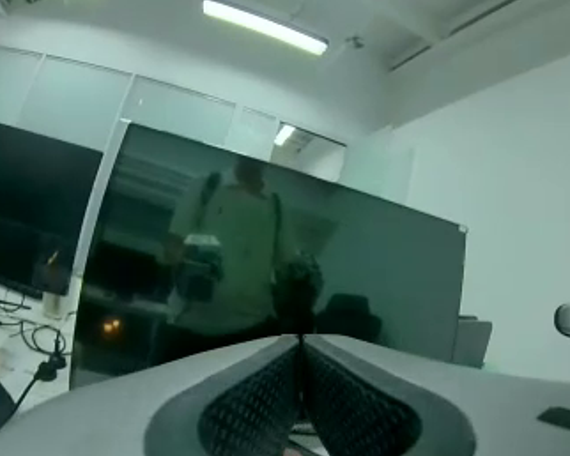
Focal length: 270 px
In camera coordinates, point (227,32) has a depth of 252 cm.
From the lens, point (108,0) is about 210 cm away.
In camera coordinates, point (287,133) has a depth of 298 cm.
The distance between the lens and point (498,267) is 128 cm.
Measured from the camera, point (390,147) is 248 cm away.
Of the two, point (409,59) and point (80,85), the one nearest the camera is point (80,85).
